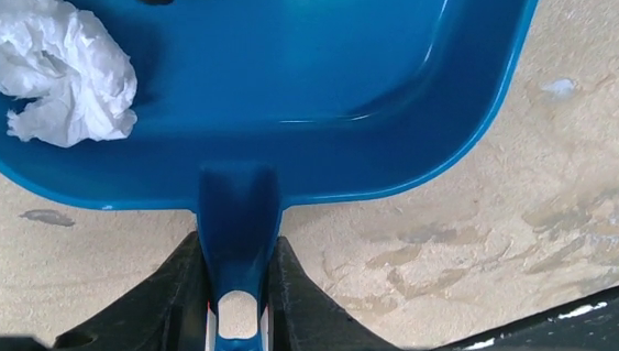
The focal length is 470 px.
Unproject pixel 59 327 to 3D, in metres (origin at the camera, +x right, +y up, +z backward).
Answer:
(-0.090, -0.055, -0.163)

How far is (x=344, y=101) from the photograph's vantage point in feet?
0.415

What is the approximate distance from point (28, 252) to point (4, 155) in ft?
0.193

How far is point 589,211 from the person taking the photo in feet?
0.557

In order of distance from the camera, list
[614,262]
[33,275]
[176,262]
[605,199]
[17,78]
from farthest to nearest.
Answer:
[614,262] > [605,199] > [33,275] > [176,262] > [17,78]

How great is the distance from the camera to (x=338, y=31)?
0.381 ft

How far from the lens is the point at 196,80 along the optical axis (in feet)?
0.383

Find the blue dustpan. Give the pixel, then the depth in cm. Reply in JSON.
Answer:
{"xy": [319, 37], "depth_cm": 11.6}

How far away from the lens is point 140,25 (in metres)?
0.106

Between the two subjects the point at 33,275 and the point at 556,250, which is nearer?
the point at 33,275

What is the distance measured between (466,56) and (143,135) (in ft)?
0.270

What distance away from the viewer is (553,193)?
161 mm

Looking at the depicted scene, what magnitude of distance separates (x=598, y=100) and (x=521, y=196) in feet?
0.119

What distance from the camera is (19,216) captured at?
13.1cm

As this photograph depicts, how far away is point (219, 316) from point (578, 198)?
12.3cm

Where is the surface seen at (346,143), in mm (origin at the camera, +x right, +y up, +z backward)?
(9, 8, -124)

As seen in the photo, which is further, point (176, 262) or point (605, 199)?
point (605, 199)

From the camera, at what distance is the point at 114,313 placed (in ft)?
0.273
